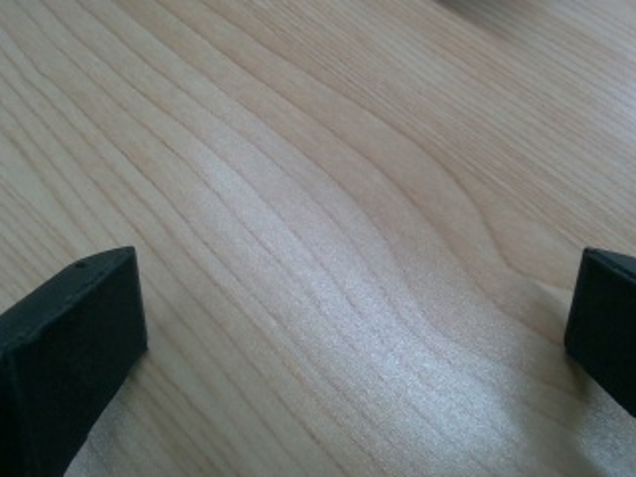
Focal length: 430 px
Prompt: How far away does point (487,374) sit from the point where this was shot?
Response: Roughly 9.5 cm.

Prompt: Which of point (213,114) and point (213,340) is at the front, depth-wise?
Response: Point (213,340).

Prompt: How much distance separates the camera from point (291,195)?
Response: Roughly 11.5 cm.

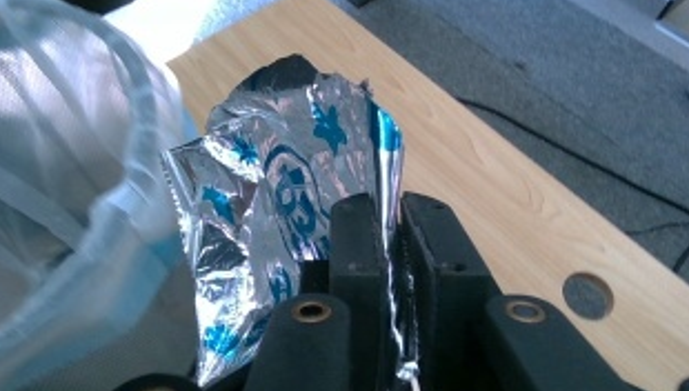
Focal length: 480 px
Prompt: How far away does point (616,238) sit from the point where this was shot?
Response: Roughly 50.2 cm.

Prompt: Which of point (167,23) and point (110,316) is at the front, depth-wise?
Response: Point (110,316).

Prompt: How much distance separates the camera from point (123,45)?
Response: Roughly 26.5 cm.

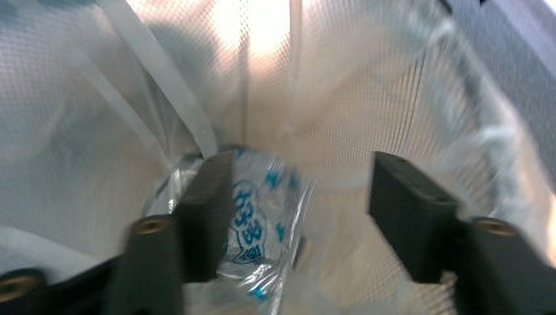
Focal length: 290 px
Prompt: How far away does point (38,171) sit from the point where this was shot?
Response: Roughly 18.6 cm.

Prompt: Which of point (333,62) and point (53,183) is at the front, depth-wise?
Response: Point (333,62).

Prompt: How much distance separates the camera from point (332,16)?
Response: Roughly 15.0 cm.

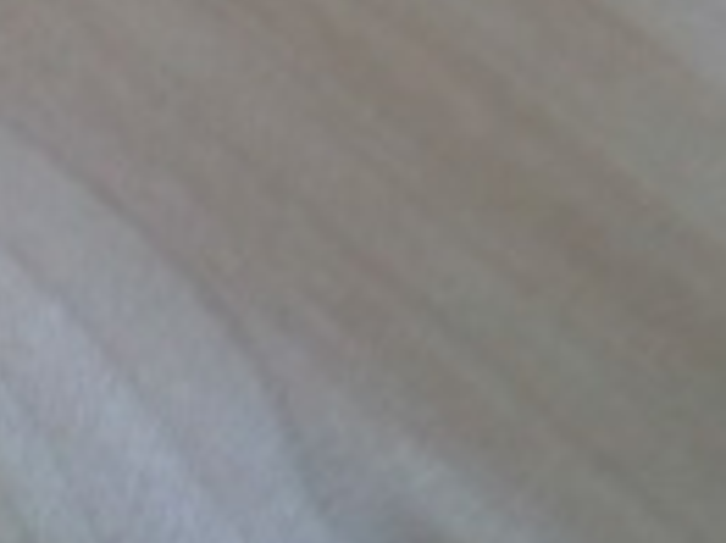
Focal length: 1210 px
Prompt: How far away does point (723,24) sit from the point where this was shot?
Response: Roughly 18.6 cm.

Prompt: How much distance separates the camera from point (268,63)?
Response: Roughly 16.5 cm.

